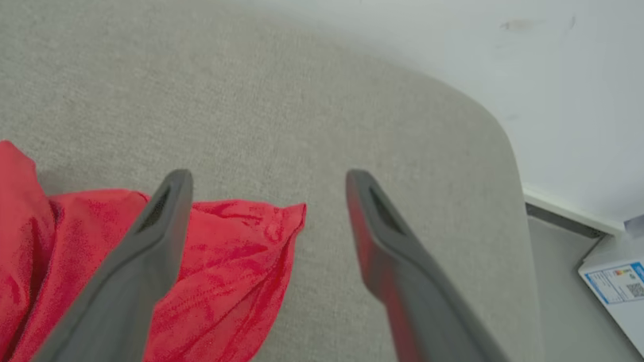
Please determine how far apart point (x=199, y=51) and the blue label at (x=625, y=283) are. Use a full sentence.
As the crow flies, point (x=199, y=51) to the blue label at (x=625, y=283) is 90.5 centimetres.
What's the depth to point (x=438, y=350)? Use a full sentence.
The distance between the lens and point (x=438, y=350) is 6.9 centimetres.
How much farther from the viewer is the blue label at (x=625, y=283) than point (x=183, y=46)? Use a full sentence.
The depth of the blue label at (x=625, y=283) exceeds that of point (x=183, y=46) by 49.4 centimetres.
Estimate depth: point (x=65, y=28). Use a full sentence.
Judging by eye, point (x=65, y=28) is 29.2 centimetres from the camera.
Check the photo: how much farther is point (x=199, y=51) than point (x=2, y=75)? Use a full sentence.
Depth-wise, point (x=199, y=51) exceeds point (x=2, y=75) by 8.4 centimetres.
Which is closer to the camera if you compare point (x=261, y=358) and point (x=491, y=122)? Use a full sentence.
Comparing point (x=261, y=358) with point (x=491, y=122), the nearer to the camera is point (x=261, y=358).
